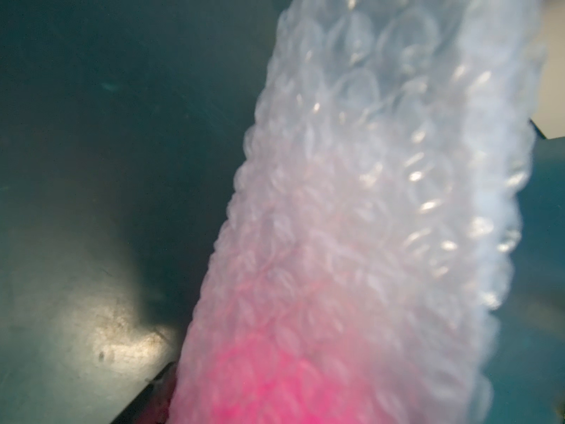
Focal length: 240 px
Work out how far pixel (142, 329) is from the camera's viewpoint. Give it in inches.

4.2in

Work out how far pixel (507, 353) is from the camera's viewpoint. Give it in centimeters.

23.4cm

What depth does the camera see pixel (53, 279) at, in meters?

0.090m

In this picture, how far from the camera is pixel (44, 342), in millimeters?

92mm

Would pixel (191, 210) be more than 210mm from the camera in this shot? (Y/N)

N

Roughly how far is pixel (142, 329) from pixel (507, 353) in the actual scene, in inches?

12.6in

